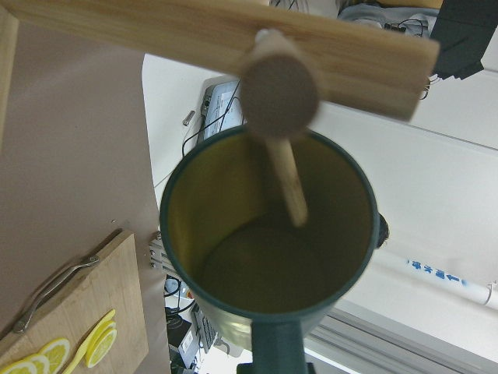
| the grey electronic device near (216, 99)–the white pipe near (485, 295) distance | 233.3 cm |
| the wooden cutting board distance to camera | 43.6 cm |
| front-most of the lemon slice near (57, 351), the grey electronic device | The lemon slice |
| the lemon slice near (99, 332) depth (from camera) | 49.5 cm |
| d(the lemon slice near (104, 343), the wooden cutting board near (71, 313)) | 10.4 cm |
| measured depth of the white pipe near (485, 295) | 229.8 cm |
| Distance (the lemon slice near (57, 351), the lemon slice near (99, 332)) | 7.1 cm |
